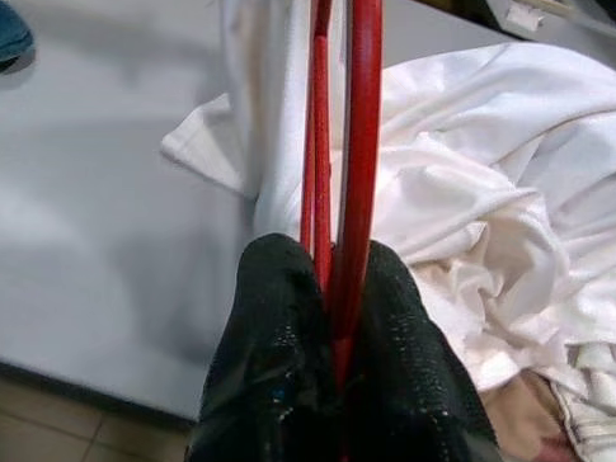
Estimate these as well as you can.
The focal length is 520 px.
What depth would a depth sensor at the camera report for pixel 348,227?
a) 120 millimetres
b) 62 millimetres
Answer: b
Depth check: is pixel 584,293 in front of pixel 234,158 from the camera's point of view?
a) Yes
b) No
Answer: a
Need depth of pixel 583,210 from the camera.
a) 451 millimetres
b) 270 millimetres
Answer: b
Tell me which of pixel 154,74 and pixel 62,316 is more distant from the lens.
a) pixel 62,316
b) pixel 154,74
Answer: b
